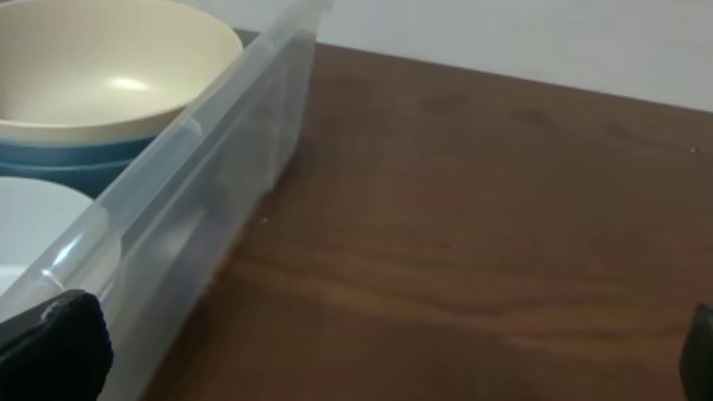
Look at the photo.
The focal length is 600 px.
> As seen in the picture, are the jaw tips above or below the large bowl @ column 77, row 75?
Below.
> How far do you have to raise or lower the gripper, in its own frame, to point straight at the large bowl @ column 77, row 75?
2.4 inches down.
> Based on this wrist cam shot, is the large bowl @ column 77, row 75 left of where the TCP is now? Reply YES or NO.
YES.
